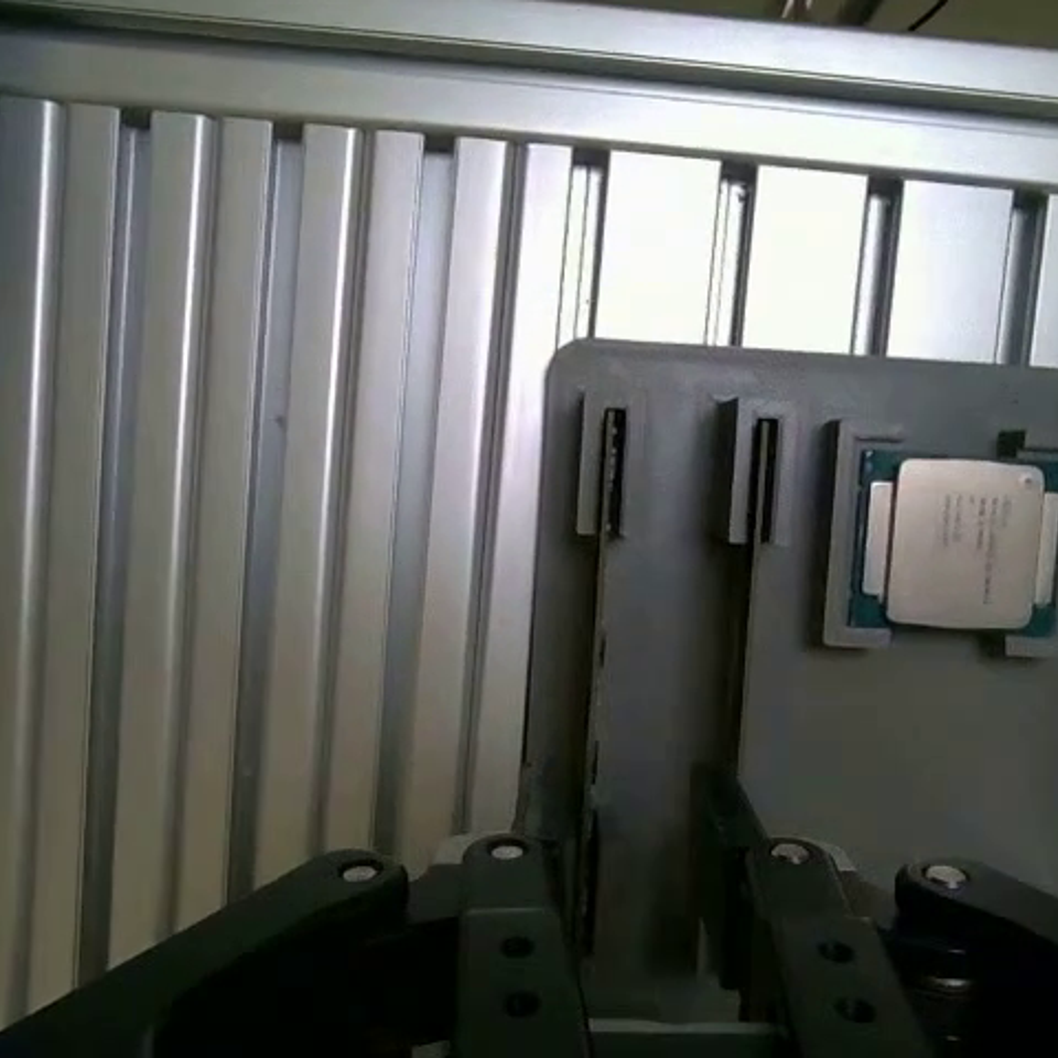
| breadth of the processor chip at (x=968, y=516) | 3.8cm |
